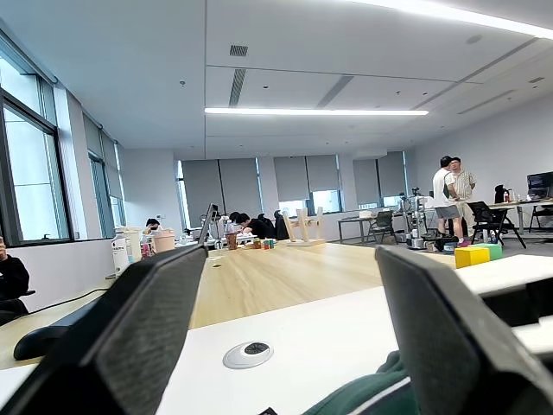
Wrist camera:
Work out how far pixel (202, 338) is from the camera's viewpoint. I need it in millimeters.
approximately 320 mm
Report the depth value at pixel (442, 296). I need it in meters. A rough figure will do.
approximately 0.06 m
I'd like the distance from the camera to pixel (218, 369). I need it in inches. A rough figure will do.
approximately 10 in
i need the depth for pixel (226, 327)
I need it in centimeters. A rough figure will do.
approximately 35 cm
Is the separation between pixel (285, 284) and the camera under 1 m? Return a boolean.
true
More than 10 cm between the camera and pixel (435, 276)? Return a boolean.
false
